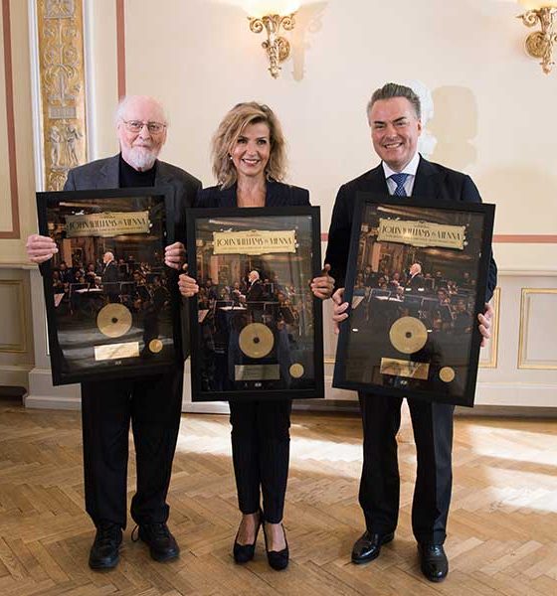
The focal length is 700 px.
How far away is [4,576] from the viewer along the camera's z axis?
2273 mm

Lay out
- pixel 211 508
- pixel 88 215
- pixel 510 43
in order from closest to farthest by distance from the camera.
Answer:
pixel 88 215, pixel 211 508, pixel 510 43

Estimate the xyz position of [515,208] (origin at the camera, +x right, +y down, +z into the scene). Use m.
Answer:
(1.31, -0.50, 3.86)

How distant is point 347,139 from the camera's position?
3.88 m

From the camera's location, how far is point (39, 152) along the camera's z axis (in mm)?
3979

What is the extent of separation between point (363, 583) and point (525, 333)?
2.19 metres

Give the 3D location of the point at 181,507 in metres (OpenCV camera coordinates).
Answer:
(-0.39, 0.84, 2.79)

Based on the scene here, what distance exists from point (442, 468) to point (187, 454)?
5.05 feet

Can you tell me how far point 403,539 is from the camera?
250cm

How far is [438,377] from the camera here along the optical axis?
2043 mm

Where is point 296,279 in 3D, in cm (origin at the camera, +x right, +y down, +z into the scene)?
(6, -6, 208)

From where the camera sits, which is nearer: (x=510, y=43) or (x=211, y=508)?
(x=211, y=508)

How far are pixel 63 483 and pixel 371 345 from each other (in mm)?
1686

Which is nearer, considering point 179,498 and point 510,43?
point 179,498

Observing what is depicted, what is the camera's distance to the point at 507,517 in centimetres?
272

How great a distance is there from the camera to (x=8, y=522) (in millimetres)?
2658

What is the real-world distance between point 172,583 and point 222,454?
1.18 meters

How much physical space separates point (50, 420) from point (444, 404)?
8.30 feet

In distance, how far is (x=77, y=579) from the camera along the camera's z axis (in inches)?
88.7

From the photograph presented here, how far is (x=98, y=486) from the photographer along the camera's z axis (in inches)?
90.5

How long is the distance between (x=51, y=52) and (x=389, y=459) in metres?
2.99

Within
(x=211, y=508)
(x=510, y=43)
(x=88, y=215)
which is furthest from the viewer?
(x=510, y=43)

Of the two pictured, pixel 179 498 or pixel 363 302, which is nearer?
pixel 363 302
